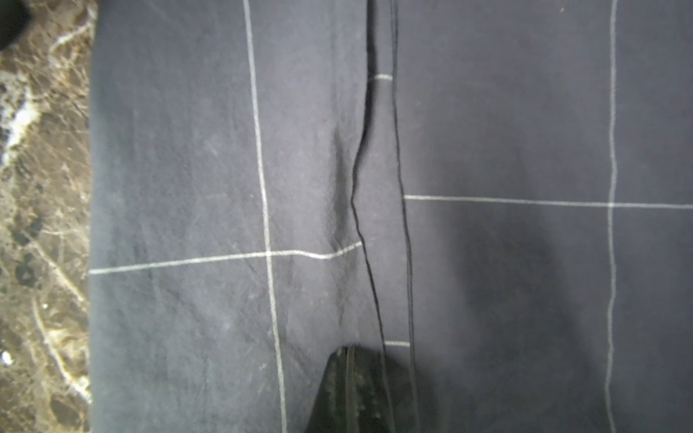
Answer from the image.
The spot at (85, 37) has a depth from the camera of 10cm.
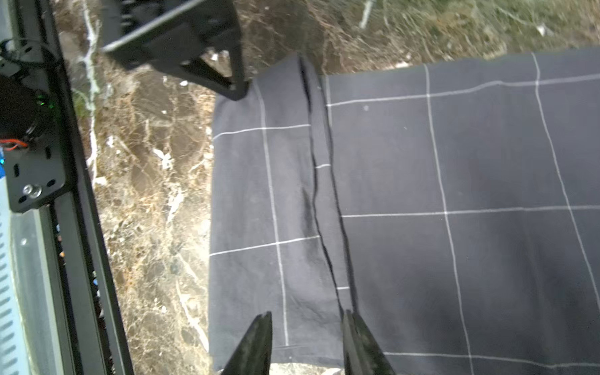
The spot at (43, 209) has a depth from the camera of 25cm.
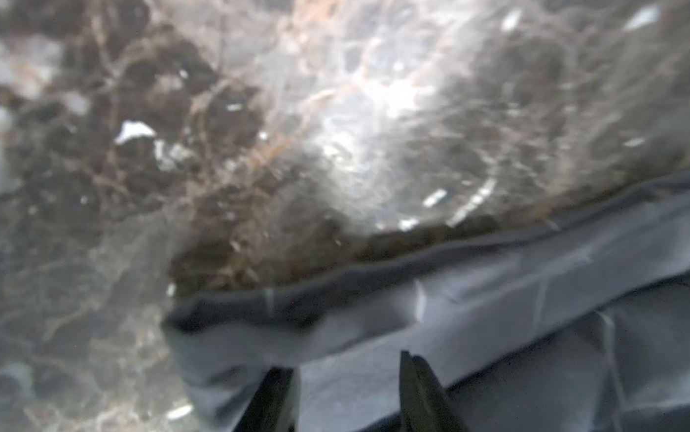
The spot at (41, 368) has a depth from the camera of 8cm.
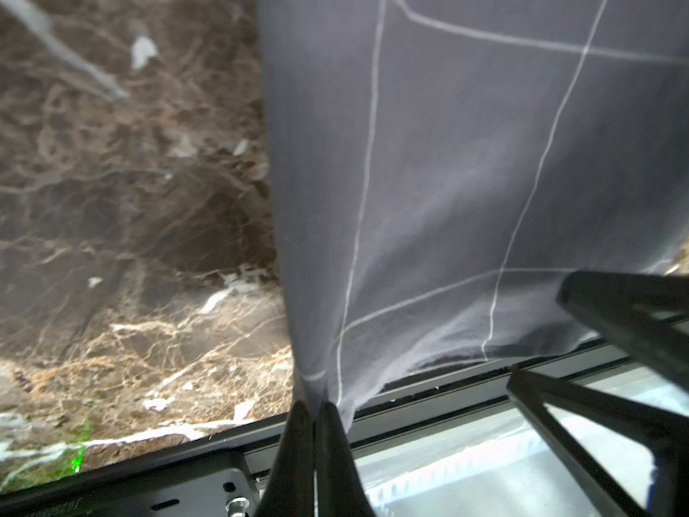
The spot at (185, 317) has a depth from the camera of 12cm.
